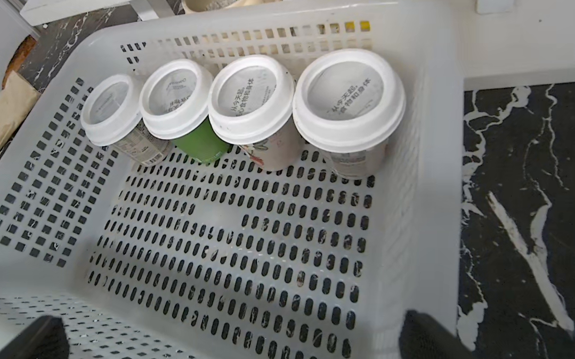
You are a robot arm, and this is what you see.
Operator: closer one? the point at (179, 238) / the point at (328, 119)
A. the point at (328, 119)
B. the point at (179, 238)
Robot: A.
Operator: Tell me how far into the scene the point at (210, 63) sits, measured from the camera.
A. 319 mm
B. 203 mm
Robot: A.
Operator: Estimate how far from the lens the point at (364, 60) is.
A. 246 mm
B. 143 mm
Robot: A.
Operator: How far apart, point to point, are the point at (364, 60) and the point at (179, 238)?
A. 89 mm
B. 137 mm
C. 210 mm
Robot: C.
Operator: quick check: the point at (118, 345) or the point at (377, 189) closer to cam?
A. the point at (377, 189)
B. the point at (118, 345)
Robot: B.
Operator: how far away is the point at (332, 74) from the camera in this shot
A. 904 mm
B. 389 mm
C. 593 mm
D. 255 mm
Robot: D.
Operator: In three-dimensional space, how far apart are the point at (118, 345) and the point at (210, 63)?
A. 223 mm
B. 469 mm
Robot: A.
